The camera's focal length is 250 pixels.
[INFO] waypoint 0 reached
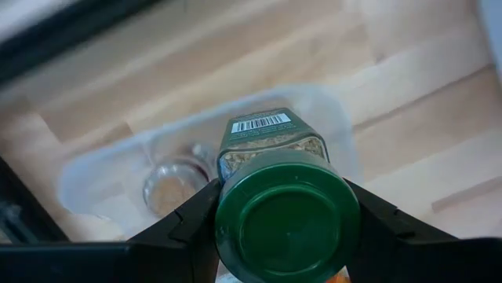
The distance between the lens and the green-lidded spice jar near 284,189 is seventy millimetres.
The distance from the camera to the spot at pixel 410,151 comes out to two hundred four millimetres.
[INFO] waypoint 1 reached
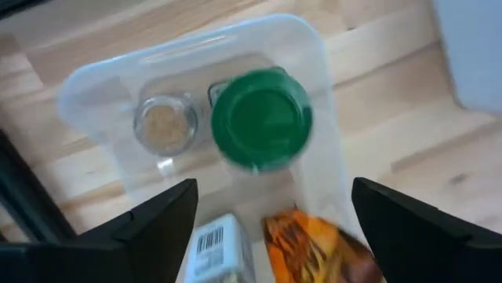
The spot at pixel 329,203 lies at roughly two hundred fifty-one millimetres from the camera.
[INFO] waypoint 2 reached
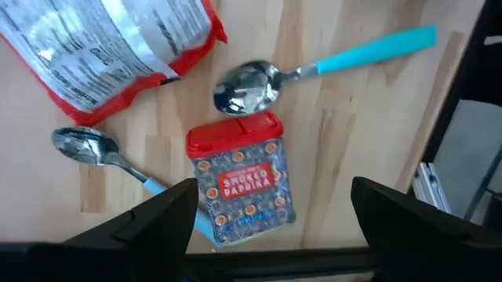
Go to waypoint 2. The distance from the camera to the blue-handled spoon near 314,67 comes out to one hundred ninety-six millimetres.
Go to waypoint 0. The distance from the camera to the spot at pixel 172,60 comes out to one hundred seventy-nine millimetres.
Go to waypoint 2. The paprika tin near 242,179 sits one hundred sixty-seven millimetres from the camera.
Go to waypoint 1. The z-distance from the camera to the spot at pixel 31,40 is one hundred eighty-five millimetres.
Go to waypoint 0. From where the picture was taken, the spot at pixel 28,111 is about one hundred eighty-eight millimetres away.
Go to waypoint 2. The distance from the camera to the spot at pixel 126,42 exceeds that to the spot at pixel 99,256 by eighty-one millimetres.
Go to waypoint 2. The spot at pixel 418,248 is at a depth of seventy millimetres.
